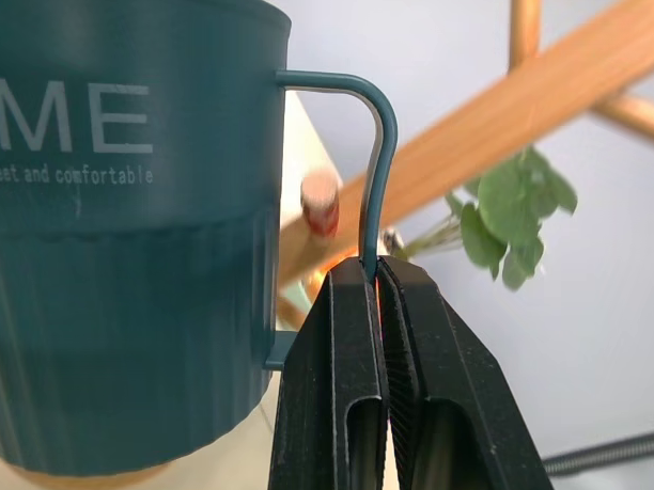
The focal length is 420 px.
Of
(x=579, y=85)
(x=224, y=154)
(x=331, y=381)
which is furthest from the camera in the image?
(x=579, y=85)

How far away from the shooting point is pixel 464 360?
65 millimetres

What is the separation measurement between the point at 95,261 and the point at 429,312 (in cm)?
5.9

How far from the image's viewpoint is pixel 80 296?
0.246ft

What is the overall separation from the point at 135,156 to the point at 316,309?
1.65 inches

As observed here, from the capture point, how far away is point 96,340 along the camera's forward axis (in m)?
0.078

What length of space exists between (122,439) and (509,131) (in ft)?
0.452

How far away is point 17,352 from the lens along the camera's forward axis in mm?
77

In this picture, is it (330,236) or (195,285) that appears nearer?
(195,285)

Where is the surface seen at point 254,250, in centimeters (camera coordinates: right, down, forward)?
(-1.6, 0.1, 9.6)

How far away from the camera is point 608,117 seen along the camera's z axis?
0.130 m

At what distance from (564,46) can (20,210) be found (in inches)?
5.66

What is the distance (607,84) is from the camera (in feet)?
0.409

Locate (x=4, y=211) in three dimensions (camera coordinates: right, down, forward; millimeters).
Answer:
(-53, -5, 68)

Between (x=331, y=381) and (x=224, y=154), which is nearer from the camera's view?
(x=331, y=381)

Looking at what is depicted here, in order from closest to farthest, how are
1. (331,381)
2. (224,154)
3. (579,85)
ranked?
(331,381)
(224,154)
(579,85)

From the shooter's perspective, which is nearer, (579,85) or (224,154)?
(224,154)

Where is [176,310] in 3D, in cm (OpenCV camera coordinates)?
(-3.0, 1.3, 8.4)

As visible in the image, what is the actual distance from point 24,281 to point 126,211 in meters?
0.022

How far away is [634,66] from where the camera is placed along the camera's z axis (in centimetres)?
12.0

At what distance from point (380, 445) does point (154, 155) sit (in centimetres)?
6.0

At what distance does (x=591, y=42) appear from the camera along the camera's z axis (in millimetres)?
122

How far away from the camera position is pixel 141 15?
0.214 ft
